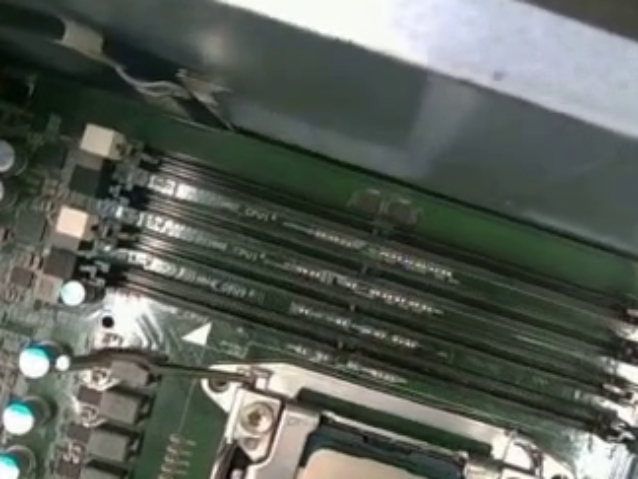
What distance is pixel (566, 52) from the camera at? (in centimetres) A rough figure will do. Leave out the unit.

6

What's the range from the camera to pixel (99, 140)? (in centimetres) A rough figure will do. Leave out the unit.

19

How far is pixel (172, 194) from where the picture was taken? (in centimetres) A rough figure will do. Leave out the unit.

21

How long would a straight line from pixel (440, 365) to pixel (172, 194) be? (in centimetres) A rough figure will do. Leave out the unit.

8

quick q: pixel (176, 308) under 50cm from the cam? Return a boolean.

True

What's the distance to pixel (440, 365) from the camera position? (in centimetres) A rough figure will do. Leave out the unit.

20

